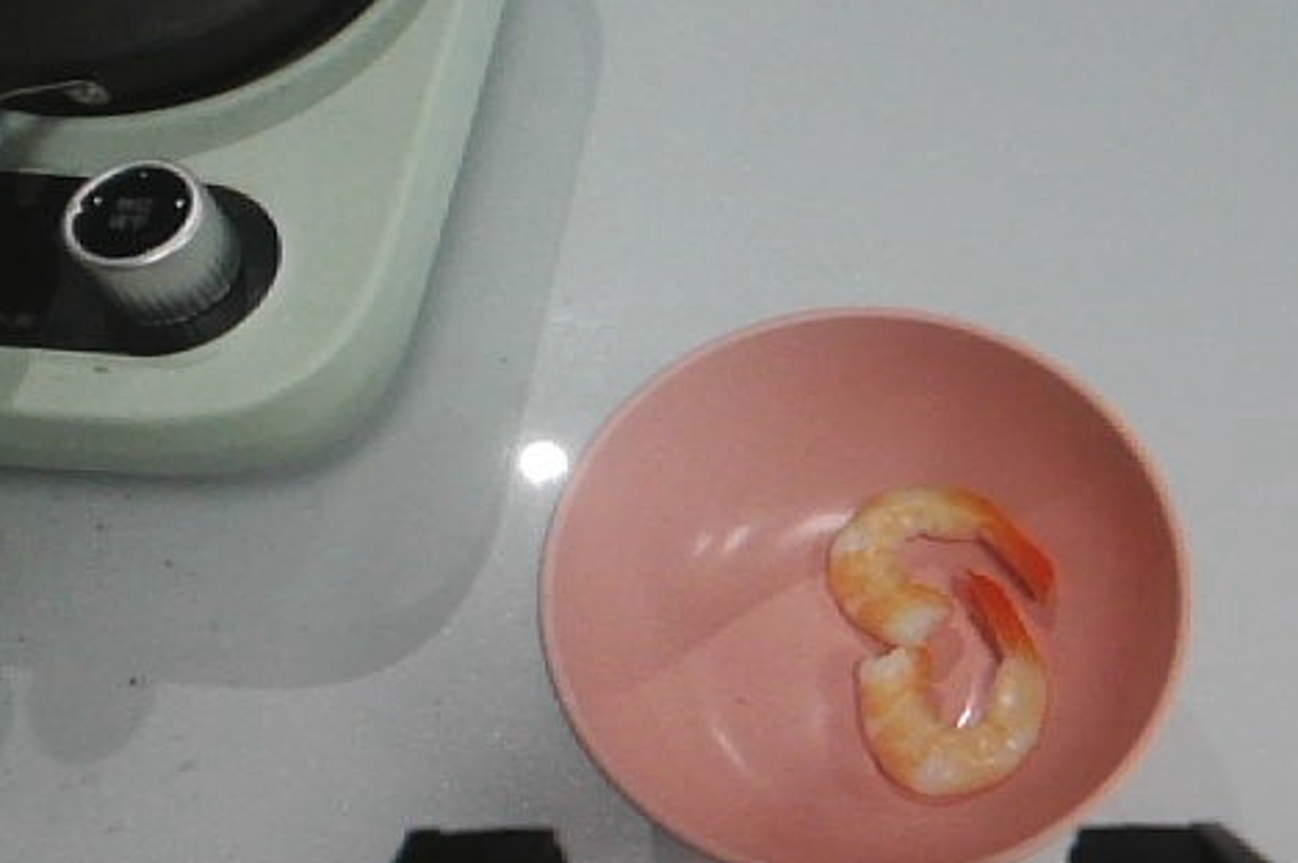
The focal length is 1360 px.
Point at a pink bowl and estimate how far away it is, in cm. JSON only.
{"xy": [704, 651], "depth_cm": 33.0}
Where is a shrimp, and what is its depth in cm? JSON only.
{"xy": [925, 753], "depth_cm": 31.3}
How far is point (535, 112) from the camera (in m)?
0.424
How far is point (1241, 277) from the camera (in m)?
0.388
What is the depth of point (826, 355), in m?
0.319
